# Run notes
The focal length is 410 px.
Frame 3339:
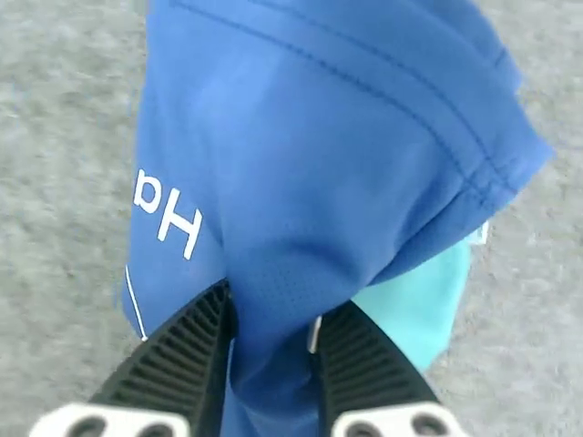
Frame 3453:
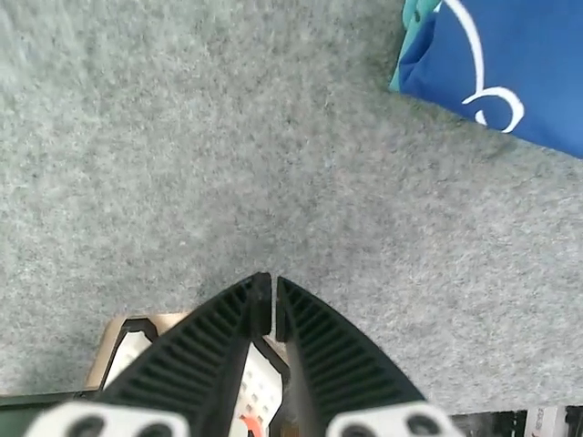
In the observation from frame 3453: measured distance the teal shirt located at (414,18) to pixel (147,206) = 6.2 in.
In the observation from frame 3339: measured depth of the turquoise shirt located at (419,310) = 9.3 in.
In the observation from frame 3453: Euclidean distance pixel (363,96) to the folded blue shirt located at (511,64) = 2.5 in.
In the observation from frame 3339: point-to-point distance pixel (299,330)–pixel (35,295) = 6.6 in.
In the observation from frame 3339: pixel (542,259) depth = 11.8 in.
